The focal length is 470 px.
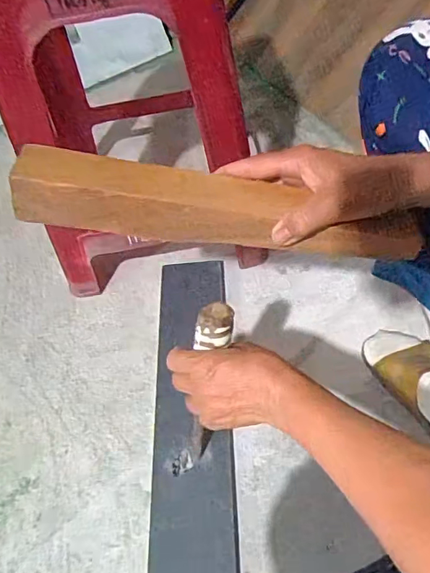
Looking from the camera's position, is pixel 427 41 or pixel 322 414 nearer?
pixel 322 414

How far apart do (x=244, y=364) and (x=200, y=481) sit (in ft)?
0.75

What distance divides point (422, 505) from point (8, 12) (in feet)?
1.72

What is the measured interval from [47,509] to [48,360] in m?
0.20

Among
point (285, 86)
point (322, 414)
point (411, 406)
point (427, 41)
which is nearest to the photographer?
point (322, 414)

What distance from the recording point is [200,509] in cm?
54.6

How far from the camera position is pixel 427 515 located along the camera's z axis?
0.812 ft

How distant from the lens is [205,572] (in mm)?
507

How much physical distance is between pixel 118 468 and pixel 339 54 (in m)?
0.90

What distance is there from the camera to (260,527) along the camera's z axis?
53.4cm

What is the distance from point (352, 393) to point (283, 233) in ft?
1.09

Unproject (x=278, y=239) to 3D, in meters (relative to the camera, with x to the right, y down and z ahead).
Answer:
(0.048, -0.036, 0.358)

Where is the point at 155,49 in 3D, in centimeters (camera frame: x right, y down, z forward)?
(-13.3, -53.2, 106.1)

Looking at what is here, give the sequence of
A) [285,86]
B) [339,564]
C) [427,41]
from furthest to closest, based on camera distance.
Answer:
[285,86]
[339,564]
[427,41]

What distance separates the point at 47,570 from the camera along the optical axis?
0.52 m

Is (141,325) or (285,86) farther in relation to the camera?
(285,86)

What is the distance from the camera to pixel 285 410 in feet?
1.22

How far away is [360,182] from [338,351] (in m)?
0.35

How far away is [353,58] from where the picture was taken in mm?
990

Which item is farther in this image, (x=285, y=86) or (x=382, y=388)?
(x=285, y=86)

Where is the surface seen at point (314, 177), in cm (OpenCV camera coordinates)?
(7.5, -8.3, 35.5)

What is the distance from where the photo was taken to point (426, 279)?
46.4cm

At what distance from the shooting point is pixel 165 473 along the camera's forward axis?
0.57 meters
